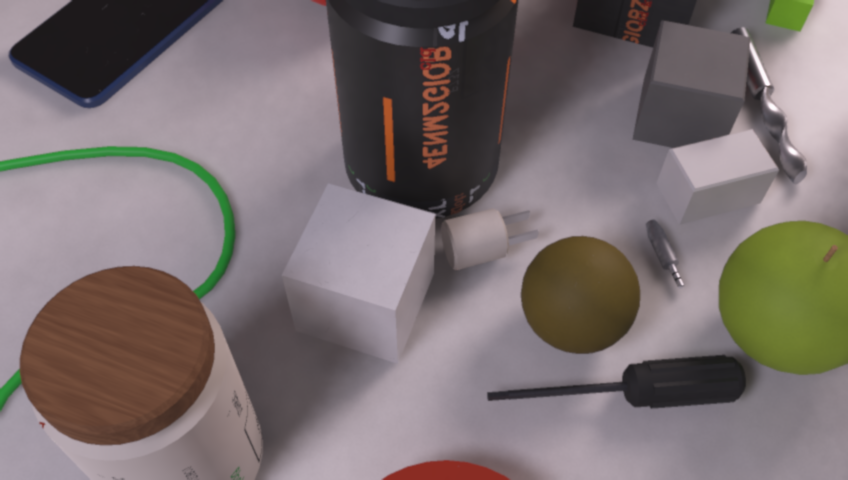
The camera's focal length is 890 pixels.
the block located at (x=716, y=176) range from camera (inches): 18
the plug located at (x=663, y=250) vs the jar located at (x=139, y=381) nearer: jar
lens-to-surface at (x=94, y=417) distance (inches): 12
